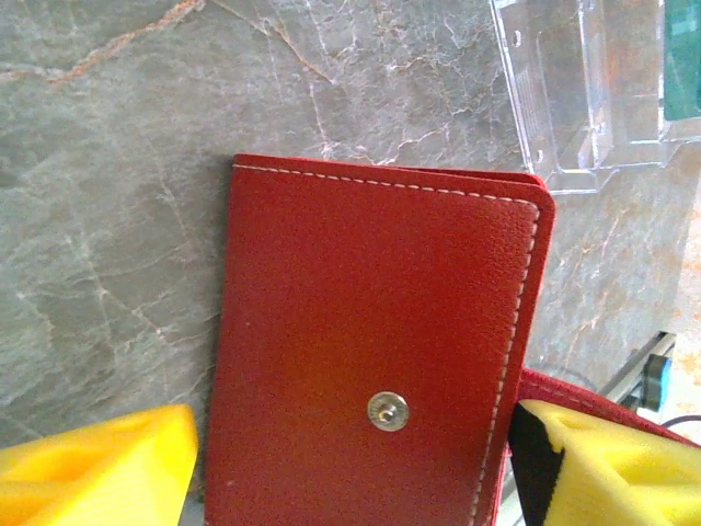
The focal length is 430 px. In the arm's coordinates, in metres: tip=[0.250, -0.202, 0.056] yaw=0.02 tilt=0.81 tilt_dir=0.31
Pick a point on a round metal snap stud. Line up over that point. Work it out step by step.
Round metal snap stud: pixel (386, 411)
Where the gripper would land: (328, 410)
Offset right in the picture ≈ 0.008 m
Offset up in the picture ≈ 0.001 m
Picture right, in the arm's axes = (cos(yaw), sin(yaw)) = (cos(0.02), sin(0.02)) = (1.000, 0.020)
Picture up, in the arm's axes = (-sin(yaw), cos(yaw)) = (-0.020, 1.000)
Move = offset right · picture right + offset up · picture up = 0.008 · (1.000, 0.020) + 0.001 · (-0.020, 1.000) = (0.008, 0.001) m
Goal = tip + move = (0.250, -0.202) + (0.008, 0.001) = (0.258, -0.201) m
Length of the move = √(0.008² + 0.001²) = 0.008 m
Lined up already (within 0.02 m)? 0.008 < 0.02, so yes
